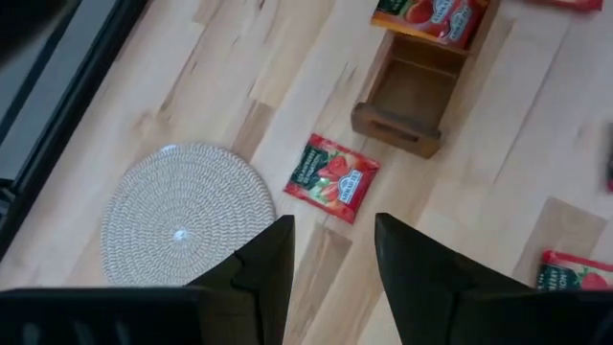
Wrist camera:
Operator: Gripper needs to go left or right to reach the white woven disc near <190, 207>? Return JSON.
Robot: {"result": "left"}
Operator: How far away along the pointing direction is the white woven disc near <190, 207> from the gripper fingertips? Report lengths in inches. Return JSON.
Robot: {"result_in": 7.7}
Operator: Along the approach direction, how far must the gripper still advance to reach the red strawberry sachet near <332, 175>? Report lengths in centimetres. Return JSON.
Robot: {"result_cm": 18.8}
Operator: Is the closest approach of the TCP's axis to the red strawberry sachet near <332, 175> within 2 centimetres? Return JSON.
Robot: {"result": false}
